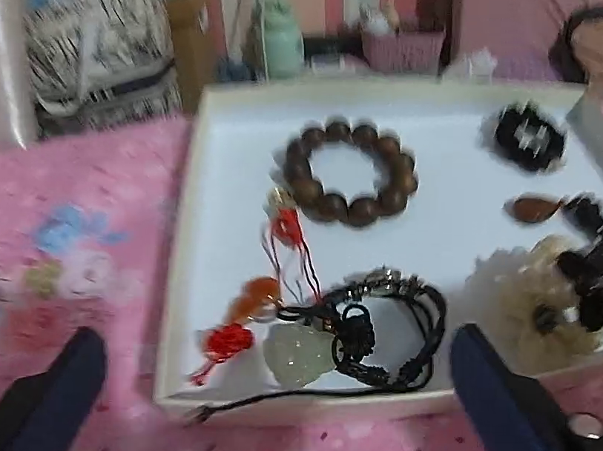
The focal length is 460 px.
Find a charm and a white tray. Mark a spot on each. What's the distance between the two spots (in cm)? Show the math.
Charm: pixel (297, 352), depth ~ 21.2 cm
White tray: pixel (454, 222), depth ~ 27.5 cm
Difference across the image ~ 11.9 cm
Depth difference = 27.5 - 21.2 = 6.3 cm
Straight-line distance = sqrt(difference across the image**2 + depth difference**2) = sqrt(11.9**2 + 6.3**2) = 13.5 cm
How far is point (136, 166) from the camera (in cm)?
31.8
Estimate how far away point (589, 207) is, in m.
0.257
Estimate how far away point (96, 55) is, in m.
0.607
